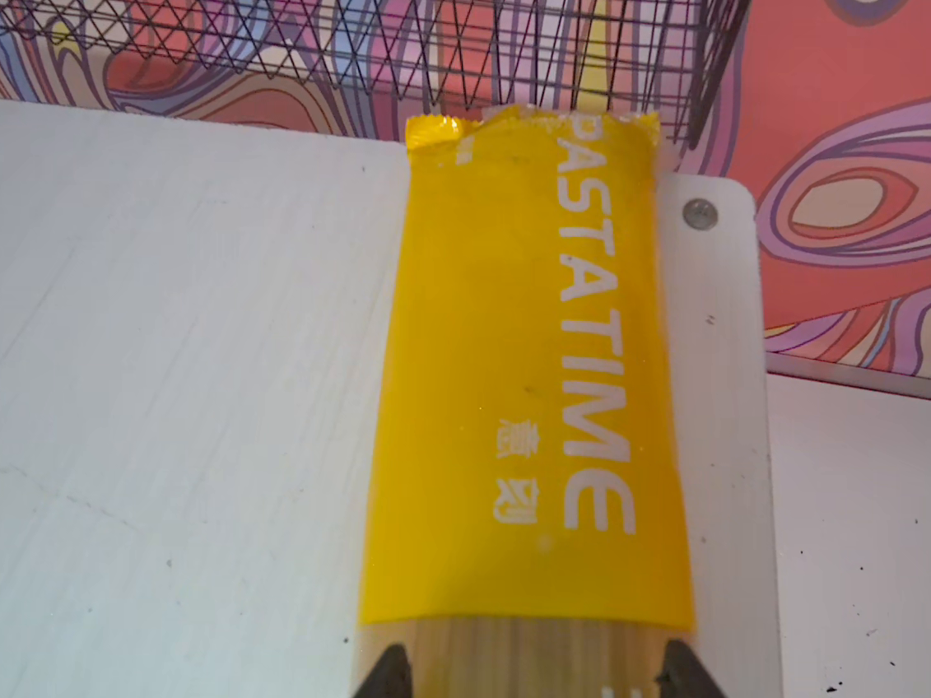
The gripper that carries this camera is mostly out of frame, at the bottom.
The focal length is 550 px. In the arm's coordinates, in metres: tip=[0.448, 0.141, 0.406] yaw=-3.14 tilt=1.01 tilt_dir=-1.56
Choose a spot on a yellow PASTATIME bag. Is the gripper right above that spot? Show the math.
Yellow PASTATIME bag: pixel (527, 497)
Spot straight below the gripper: (520, 677)
Offset right in the image: about 0.002 m
Offset up in the image: about 0.033 m
Image right, in the arm's axes = (cos(yaw), sin(yaw)) = (cos(-3.14), sin(-3.14)) = (-1.000, -0.002)
Image up, in the arm's axes = (-sin(yaw), cos(yaw)) = (0.002, -1.000)
Move = offset right * image right + offset up * image up = 0.002 * (-1.000, -0.002) + 0.033 * (0.002, -1.000) = (-0.002, -0.033) m
Target = tip + move = (0.448, 0.141) + (-0.002, -0.033) = (0.446, 0.108) m
Length of the move = sqrt((-0.002)^2 + (-0.033)^2) = 0.033 m
Lined up (within 0.02 m)? 0.033 >= 0.02, so no
